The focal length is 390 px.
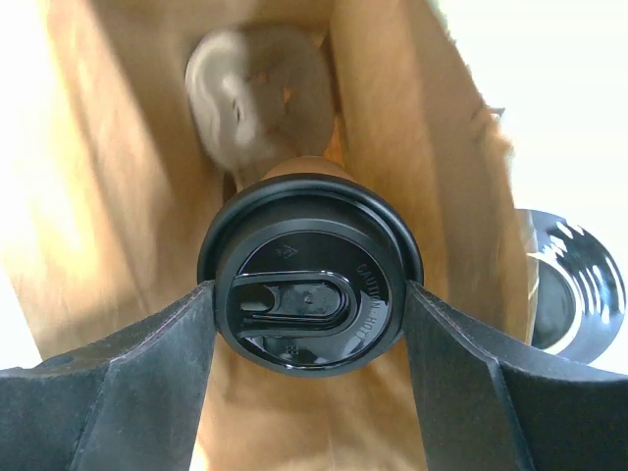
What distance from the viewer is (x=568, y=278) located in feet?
1.389

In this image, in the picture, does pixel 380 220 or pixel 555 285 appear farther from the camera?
pixel 555 285

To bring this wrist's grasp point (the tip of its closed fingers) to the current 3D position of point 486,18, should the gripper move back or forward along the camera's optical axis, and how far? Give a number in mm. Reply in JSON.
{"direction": "forward", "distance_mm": 427}

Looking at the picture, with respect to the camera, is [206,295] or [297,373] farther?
[297,373]

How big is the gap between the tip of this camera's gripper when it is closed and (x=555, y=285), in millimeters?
389

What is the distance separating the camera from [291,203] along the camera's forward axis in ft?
0.441

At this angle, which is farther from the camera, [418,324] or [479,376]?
[418,324]

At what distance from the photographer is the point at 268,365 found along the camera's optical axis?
14.6 centimetres

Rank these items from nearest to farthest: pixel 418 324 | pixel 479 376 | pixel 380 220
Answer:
1. pixel 479 376
2. pixel 418 324
3. pixel 380 220

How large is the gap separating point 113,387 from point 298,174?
0.301ft

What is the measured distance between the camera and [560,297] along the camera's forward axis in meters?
0.425

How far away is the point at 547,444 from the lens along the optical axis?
5.6 centimetres

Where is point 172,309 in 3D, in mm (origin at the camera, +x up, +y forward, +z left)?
(-20, 109, 40)

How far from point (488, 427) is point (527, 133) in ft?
1.661

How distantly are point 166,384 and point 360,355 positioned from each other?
0.078m

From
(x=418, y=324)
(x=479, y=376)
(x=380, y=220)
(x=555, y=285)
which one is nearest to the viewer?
(x=479, y=376)

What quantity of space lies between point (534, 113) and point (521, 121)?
2.3 cm

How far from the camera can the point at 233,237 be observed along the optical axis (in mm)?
136

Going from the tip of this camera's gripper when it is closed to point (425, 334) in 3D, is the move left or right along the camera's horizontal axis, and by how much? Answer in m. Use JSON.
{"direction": "right", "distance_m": 0.032}

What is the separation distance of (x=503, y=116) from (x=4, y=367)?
1.905 ft

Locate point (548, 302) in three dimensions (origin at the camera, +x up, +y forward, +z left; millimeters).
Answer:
(-71, 431, -264)

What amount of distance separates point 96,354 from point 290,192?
81 millimetres

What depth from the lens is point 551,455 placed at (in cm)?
5.6

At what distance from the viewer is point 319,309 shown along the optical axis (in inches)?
5.43

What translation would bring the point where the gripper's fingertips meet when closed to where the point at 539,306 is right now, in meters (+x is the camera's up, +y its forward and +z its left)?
(-0.057, 0.286, -0.258)

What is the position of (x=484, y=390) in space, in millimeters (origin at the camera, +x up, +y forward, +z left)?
(-28, 70, -31)

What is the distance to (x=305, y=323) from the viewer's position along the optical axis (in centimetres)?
14.0
